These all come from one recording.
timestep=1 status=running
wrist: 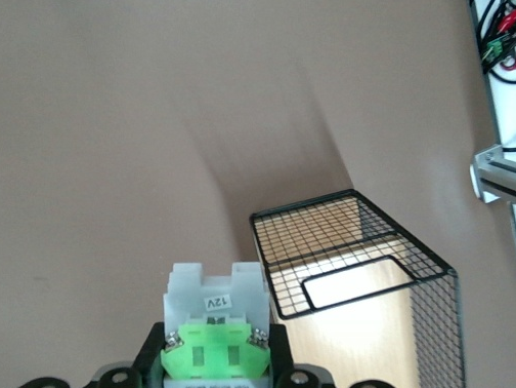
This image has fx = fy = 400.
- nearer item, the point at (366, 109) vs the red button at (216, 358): the red button at (216, 358)
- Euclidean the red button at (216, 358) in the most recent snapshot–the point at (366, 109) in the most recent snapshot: 47.7 centimetres
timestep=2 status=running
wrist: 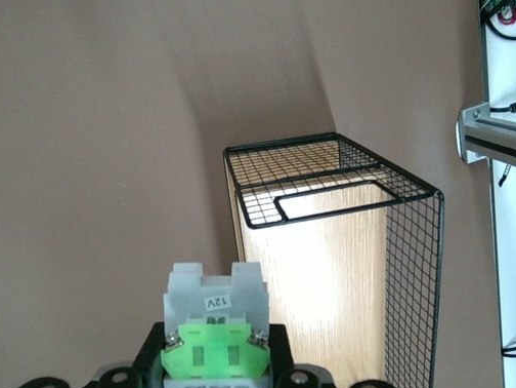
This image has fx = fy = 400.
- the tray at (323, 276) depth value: 43.4 centimetres
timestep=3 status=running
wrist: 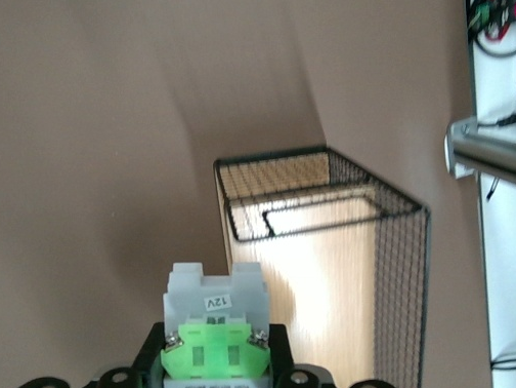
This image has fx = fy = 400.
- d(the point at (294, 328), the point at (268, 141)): 24.2 centimetres
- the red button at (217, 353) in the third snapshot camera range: 13.2 centimetres
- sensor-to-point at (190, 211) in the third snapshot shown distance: 55.0 centimetres
